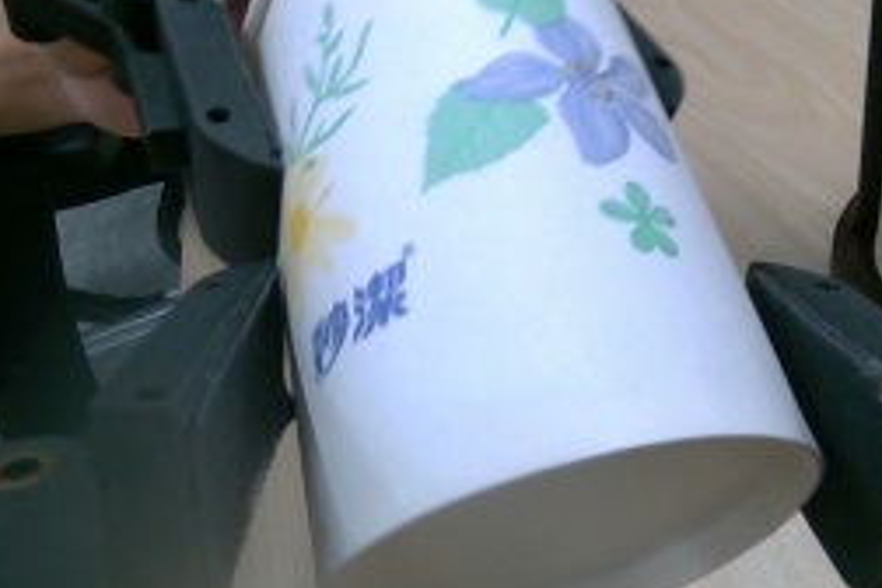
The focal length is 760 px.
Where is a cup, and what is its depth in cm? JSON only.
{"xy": [509, 267], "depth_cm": 6.2}
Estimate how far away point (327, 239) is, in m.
0.071
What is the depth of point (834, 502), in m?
0.074
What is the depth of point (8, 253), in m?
0.374
